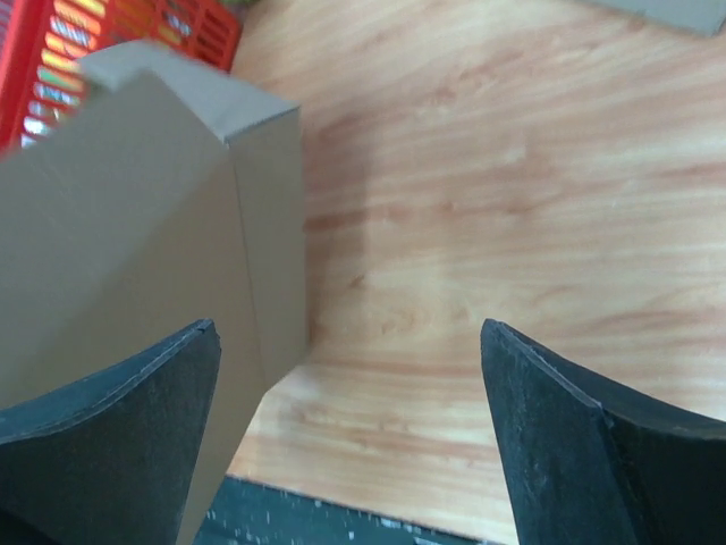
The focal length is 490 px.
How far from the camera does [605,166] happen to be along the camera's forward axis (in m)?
0.345

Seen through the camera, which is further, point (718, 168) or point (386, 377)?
point (386, 377)

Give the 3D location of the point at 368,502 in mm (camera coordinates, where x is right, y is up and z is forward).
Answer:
(4, -202, 429)

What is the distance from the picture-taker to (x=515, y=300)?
37.2 centimetres

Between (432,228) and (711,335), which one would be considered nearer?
(711,335)

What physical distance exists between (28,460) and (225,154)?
23.9 cm

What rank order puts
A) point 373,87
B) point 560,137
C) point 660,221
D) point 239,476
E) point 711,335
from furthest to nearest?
point 239,476, point 373,87, point 560,137, point 660,221, point 711,335

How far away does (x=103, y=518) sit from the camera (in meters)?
0.080

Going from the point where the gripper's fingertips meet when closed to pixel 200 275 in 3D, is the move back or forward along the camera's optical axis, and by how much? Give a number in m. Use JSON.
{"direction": "forward", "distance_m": 0.140}

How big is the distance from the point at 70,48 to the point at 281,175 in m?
0.280

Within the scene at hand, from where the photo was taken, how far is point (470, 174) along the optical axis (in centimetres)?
40.4

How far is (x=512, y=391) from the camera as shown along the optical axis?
118 mm

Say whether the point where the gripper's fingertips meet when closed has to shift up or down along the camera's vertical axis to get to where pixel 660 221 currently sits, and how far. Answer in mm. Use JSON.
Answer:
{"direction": "up", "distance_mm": 50}

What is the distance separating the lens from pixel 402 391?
1.378 feet

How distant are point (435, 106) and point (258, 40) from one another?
0.914ft

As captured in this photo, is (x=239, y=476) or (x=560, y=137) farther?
(x=239, y=476)

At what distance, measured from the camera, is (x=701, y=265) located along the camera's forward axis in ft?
1.007

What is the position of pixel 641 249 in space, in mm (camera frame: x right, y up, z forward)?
(185, 16, 327)

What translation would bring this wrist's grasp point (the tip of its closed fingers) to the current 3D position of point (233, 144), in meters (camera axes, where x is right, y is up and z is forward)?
(-0.066, 0.092, 0.132)

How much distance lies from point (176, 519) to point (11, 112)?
45.2 cm

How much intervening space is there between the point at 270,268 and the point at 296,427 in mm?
198

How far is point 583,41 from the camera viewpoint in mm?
361

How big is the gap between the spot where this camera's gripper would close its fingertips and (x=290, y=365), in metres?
0.334

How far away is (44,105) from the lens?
1.441 feet

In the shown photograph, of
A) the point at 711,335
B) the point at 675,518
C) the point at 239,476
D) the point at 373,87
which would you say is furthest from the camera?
the point at 239,476

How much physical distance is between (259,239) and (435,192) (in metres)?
0.165

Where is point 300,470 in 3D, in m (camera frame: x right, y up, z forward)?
(-0.062, -0.195, 0.477)
